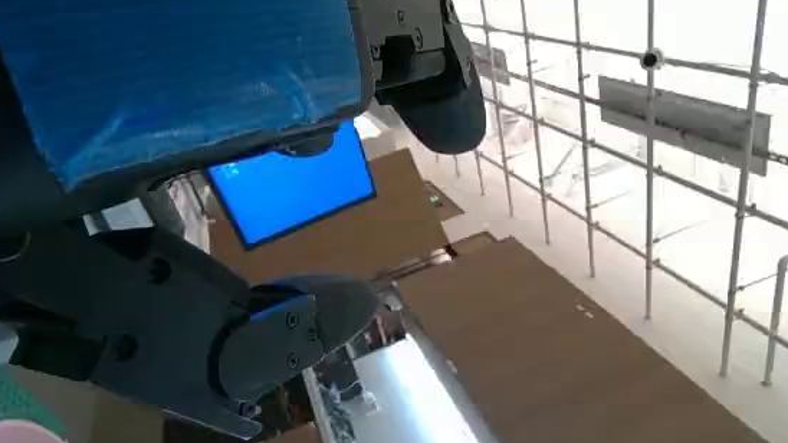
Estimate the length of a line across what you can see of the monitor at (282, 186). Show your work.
Real span ~ 36.3 cm
Edge pixels: (226, 210), (363, 152)
Span in the image = sqrt((363 - 226)**2 + (210 - 152)**2) = 149 px
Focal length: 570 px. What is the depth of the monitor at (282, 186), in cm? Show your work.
Depth = focal length * real span / span in the image = 570 * 36.3 / 149 = 138.9 cm
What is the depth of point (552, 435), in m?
2.55
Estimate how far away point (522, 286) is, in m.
3.57
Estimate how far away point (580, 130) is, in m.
3.95
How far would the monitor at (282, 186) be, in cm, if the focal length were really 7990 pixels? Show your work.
Depth = focal length * real span / span in the image = 7990 * 36.3 / 149 = 1946.6 cm
